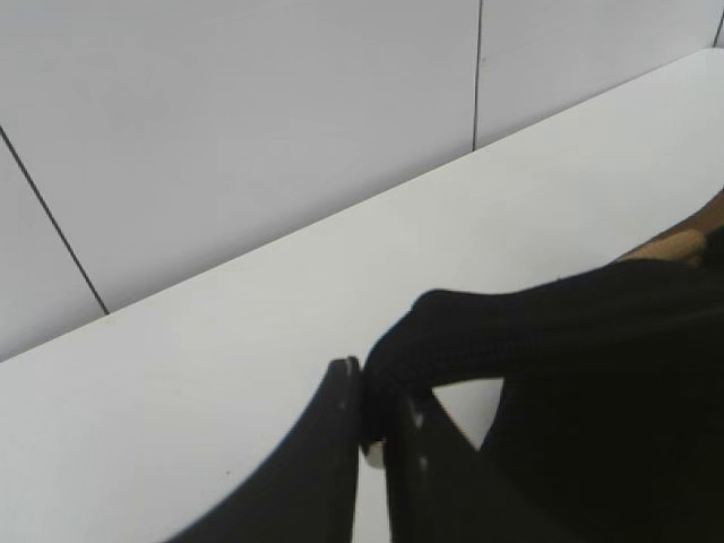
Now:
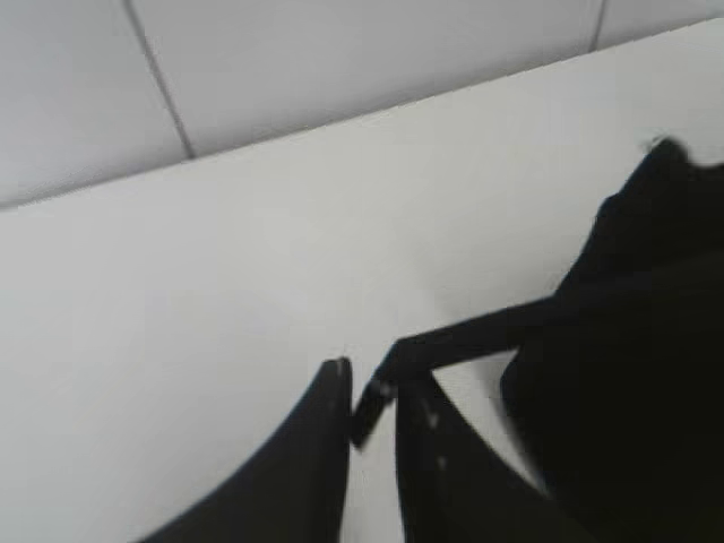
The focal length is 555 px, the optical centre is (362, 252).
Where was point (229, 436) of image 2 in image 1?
out of view
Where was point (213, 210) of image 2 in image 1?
[134, 365]
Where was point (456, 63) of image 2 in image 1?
[353, 186]
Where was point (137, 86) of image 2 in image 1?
[46, 258]
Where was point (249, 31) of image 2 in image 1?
[152, 190]
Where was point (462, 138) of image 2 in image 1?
[368, 253]
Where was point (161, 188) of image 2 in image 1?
[79, 352]
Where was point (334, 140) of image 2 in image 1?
[249, 274]
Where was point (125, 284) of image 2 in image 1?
[46, 461]
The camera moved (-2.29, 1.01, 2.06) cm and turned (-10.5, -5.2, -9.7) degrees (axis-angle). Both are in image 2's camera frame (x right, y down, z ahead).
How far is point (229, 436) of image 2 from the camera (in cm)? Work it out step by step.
Match in image 1: out of view, so can't triangulate
Depth ≈ 28.0 cm
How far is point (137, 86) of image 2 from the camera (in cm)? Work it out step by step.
Match in image 1: (46, 258)
Lens distortion: small
Without the rotation = (46, 258) rotated by (10.5, 5.2, 9.7) degrees = (115, 109)
Parallax in y = 109 - 86 = 23 px
Pixels from centre = 109 - 252 = -143 px
Depth = (focal length · move down - pixels from centre · move ahead) / parallax = (555 · 1.01 - (-143) · 2.06) / 23 = (560.55 - (-294.58)) / 23 = 855.13 / 23 = 37.2 cm
